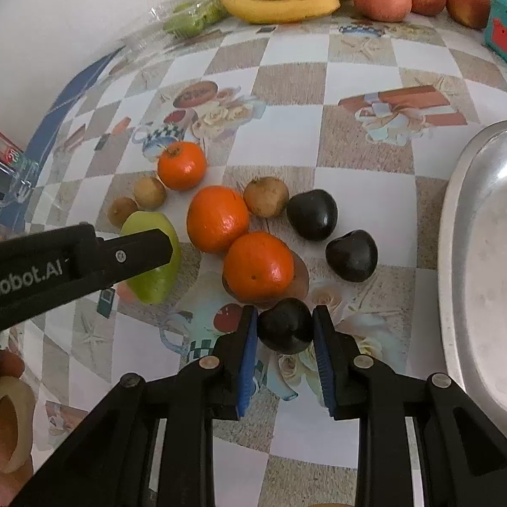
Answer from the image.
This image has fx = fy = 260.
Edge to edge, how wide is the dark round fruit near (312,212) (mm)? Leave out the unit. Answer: 27
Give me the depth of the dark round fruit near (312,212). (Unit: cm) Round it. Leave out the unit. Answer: 14
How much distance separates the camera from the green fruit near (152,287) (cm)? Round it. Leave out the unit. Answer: 13
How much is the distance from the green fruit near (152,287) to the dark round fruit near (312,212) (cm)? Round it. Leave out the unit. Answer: 10
